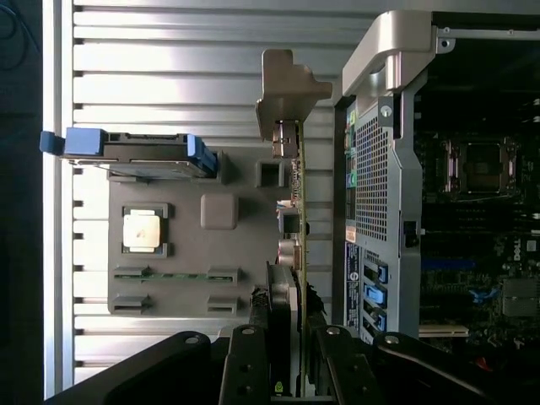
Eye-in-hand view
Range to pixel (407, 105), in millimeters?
265 millimeters.
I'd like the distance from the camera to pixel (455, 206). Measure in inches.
15.9 inches.
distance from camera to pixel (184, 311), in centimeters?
40.8 centimeters.
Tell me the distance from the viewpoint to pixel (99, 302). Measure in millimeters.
413 millimeters.
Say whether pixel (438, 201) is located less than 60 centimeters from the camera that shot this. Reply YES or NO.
YES.
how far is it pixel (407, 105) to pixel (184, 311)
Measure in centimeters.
33.4 centimeters.
